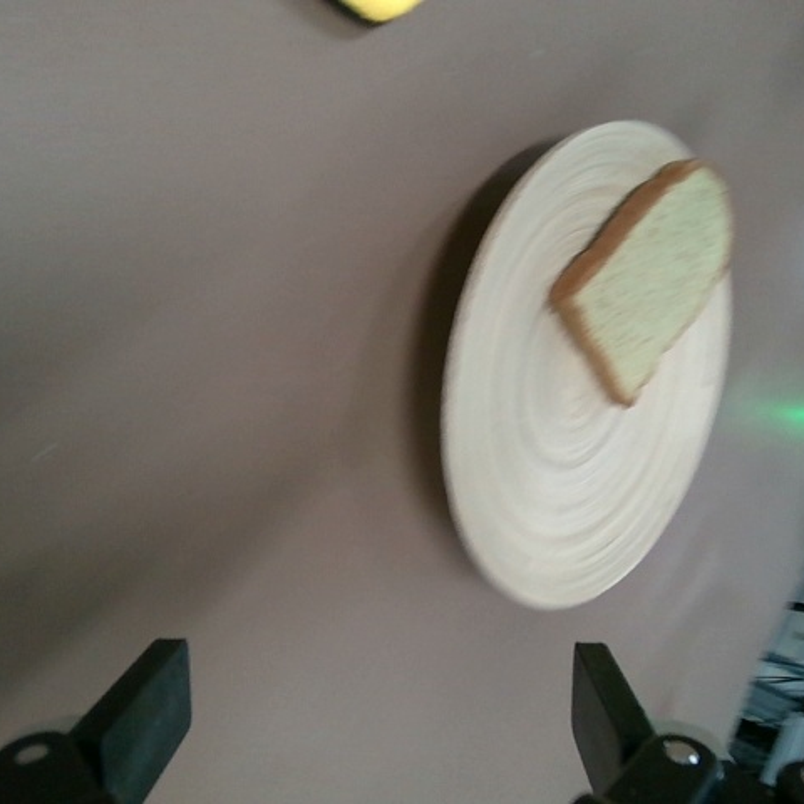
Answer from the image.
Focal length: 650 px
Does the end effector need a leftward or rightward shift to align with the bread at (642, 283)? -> right
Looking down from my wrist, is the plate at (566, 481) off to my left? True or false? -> false
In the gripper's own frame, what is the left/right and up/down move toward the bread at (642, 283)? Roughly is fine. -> 15 cm right; 12 cm up
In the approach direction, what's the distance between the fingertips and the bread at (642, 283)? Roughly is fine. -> 26 cm
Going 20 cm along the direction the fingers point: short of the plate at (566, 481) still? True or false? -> true
